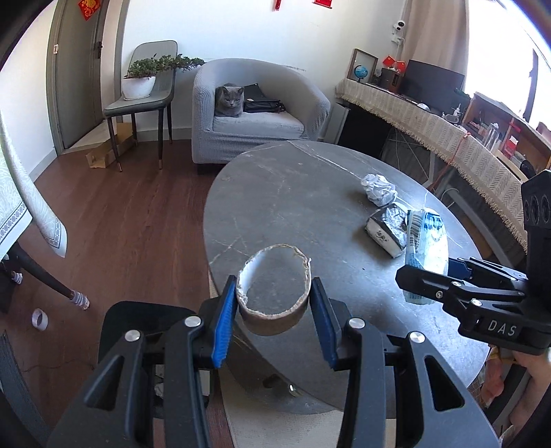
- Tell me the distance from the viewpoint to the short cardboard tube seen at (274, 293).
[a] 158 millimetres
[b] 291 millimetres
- a
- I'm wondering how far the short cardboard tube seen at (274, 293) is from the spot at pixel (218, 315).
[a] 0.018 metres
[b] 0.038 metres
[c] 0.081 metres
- c
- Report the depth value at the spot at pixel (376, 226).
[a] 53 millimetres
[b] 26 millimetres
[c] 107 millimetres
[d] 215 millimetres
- d
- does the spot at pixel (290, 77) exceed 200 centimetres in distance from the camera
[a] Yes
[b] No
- b
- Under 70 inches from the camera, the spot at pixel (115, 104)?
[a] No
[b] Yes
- b
